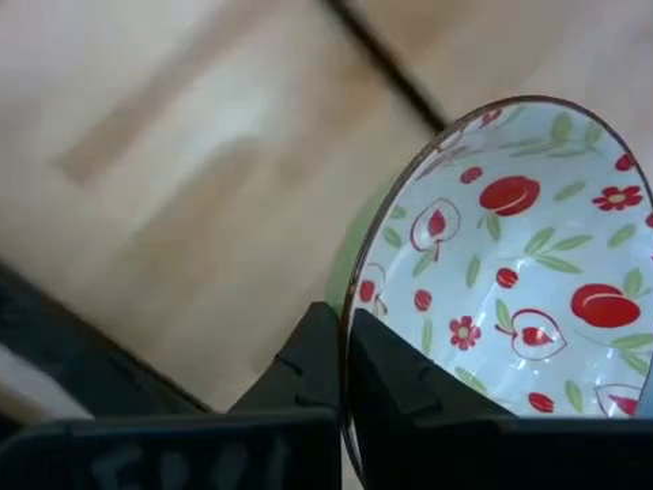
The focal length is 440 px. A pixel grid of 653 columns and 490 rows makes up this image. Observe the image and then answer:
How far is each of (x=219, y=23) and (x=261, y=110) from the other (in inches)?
1.69

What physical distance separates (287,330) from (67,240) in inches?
4.62

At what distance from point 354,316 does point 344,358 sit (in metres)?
0.011

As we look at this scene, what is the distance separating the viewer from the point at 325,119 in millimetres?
228

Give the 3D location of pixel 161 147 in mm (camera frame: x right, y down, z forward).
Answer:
(-77, -45, 201)

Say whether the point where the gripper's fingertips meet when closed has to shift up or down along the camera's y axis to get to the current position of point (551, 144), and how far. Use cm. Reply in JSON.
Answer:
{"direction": "up", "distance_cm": 4.9}

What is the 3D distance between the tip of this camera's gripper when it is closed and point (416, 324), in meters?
0.037

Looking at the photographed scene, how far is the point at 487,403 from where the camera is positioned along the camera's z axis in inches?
2.52

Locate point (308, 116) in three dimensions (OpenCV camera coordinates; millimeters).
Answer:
(-10, -65, 225)

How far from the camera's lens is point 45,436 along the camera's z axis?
34 mm

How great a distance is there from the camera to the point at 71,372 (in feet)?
0.580

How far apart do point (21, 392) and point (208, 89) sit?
16.3 centimetres

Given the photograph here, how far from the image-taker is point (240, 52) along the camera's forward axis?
0.680 feet

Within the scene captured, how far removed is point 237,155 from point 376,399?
6.49 inches

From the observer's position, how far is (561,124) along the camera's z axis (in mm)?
126

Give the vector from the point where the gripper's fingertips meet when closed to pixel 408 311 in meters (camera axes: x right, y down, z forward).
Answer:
(0.020, 0.000, 0.027)

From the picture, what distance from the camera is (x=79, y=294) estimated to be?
0.649 ft

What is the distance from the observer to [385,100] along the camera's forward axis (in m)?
0.239

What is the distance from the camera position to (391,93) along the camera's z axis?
240mm

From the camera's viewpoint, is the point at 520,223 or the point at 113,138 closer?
the point at 520,223

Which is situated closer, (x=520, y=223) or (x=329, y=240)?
(x=520, y=223)

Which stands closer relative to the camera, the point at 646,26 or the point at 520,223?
the point at 520,223

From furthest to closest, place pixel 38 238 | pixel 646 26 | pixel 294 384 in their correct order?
pixel 646 26, pixel 38 238, pixel 294 384

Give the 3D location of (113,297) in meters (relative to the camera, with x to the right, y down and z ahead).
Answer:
(-0.101, 0.025, 0.204)

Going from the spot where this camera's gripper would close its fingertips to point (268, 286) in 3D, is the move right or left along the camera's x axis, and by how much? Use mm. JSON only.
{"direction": "left", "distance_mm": 36}

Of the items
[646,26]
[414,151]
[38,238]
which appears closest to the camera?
[38,238]
